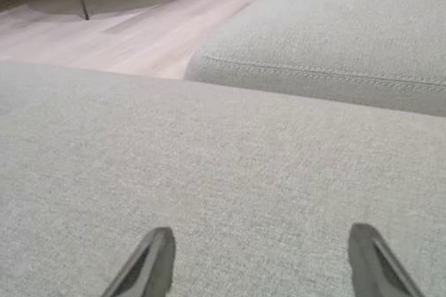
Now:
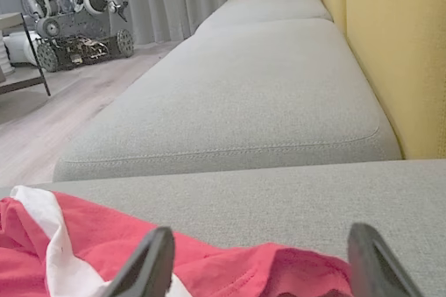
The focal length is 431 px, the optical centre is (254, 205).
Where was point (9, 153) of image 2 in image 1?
[145, 39]
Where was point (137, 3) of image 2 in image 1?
out of view
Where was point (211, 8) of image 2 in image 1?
out of view
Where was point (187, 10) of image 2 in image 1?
out of view
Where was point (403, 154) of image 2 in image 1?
out of view
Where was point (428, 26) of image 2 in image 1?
out of view
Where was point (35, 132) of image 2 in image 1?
[175, 22]
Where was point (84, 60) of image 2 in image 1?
out of view
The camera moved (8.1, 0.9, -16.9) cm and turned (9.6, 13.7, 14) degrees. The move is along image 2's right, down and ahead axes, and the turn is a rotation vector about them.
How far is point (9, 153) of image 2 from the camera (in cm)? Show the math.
Match in image 1: (145, 39)
Lens distortion: small
With the camera's turn undone = (145, 39) rotated by (-9.6, -13.7, -14) degrees = (3, 150)
Shift in x = 3 - 9 = -6 px, too small to triangulate
Depth by eye ≈ 173.4 cm
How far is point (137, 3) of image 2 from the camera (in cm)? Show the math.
Match in image 1: out of view, so can't triangulate
Depth by eye ≈ 363.4 cm
